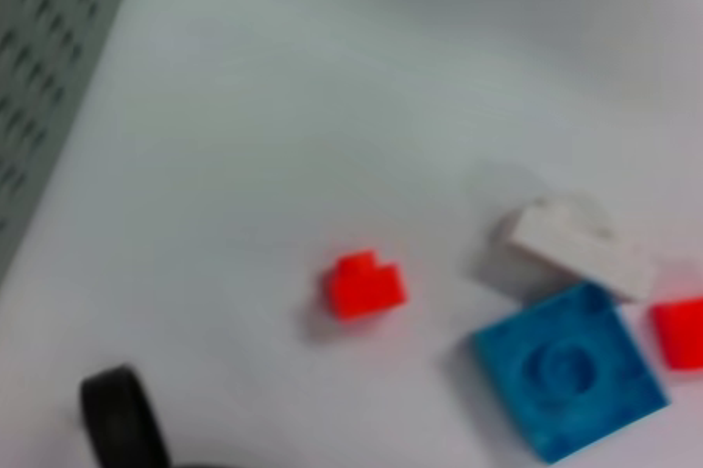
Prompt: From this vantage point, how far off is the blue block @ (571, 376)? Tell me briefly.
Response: The blue block @ (571, 376) sits 21.6 centimeters from the camera.

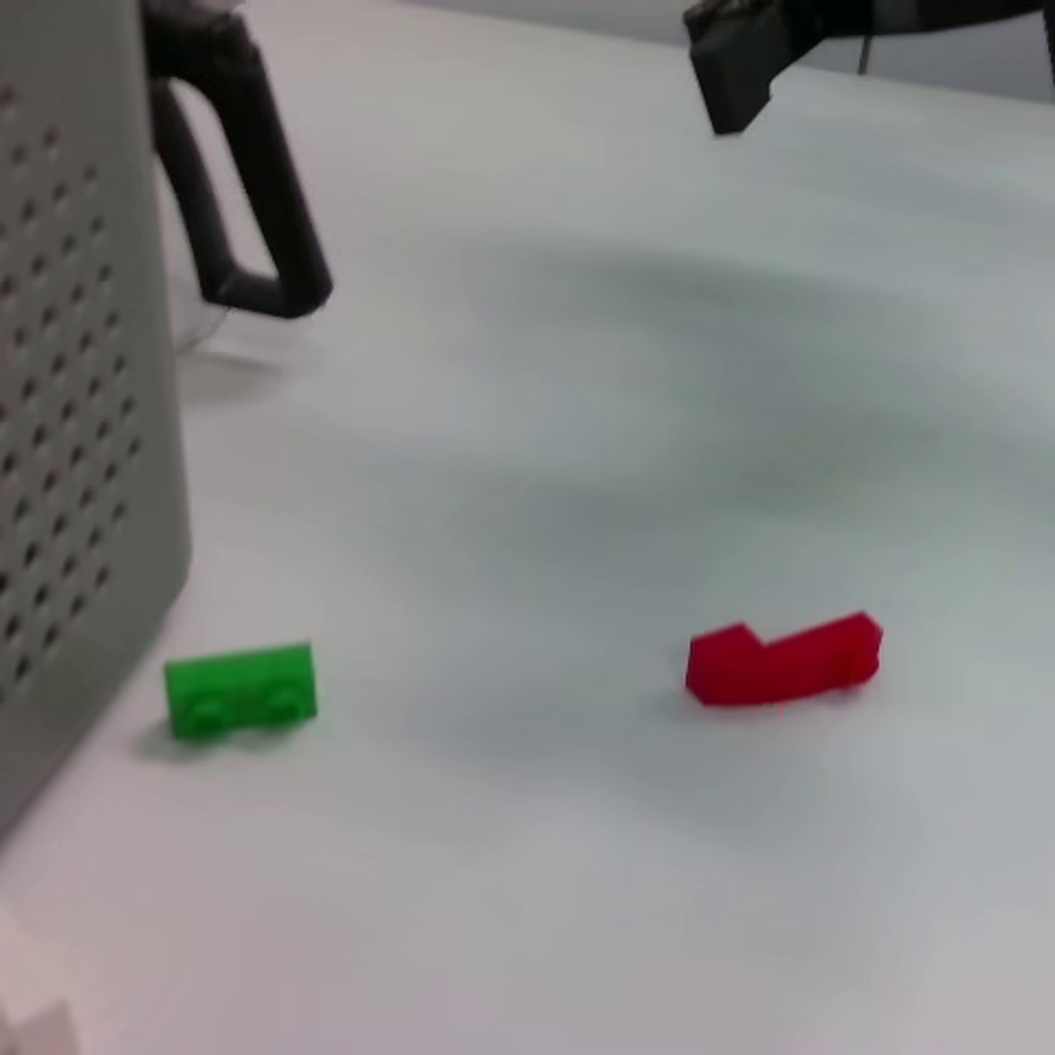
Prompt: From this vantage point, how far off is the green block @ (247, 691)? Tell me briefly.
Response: The green block @ (247, 691) sits 30.0 centimeters from the camera.

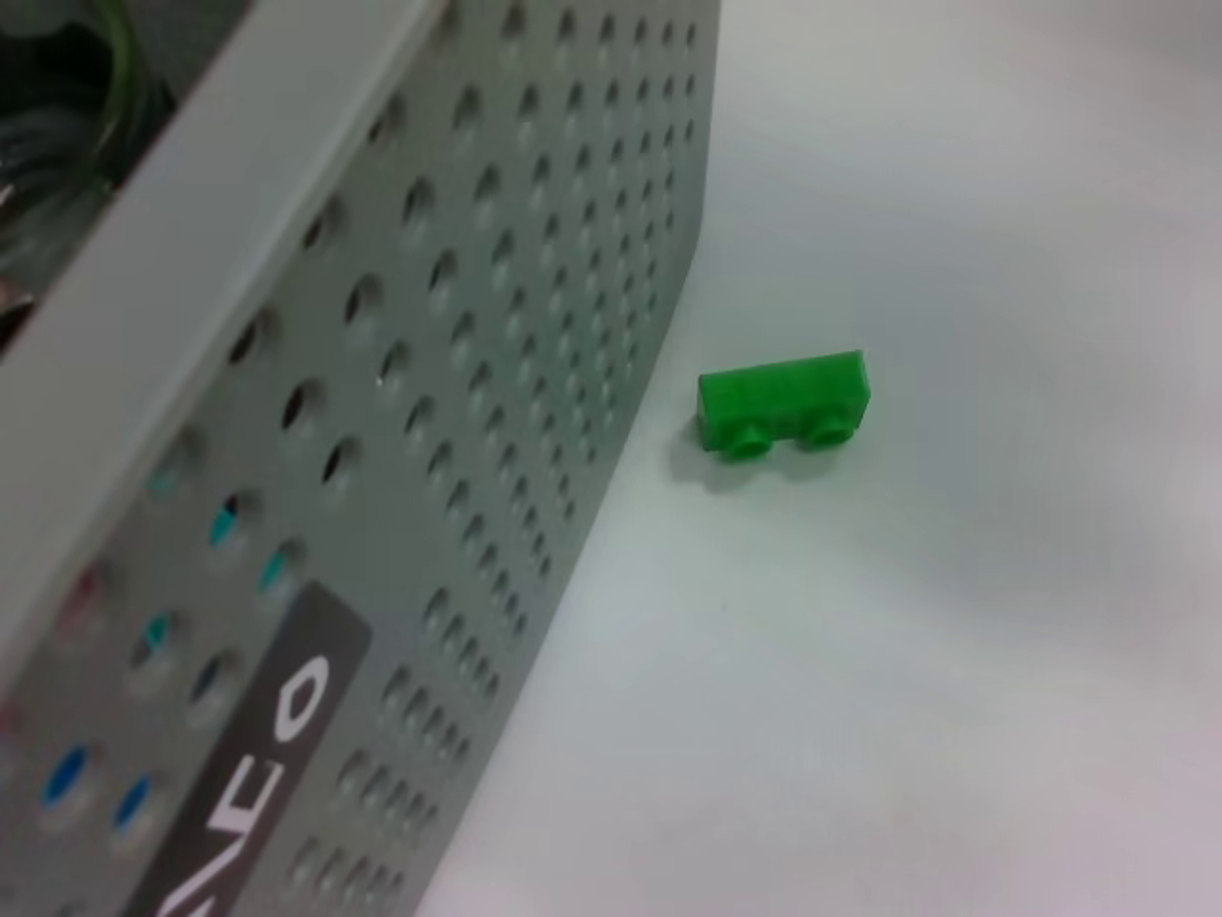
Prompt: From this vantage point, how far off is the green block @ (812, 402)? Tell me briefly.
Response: The green block @ (812, 402) sits 21.7 centimeters from the camera.

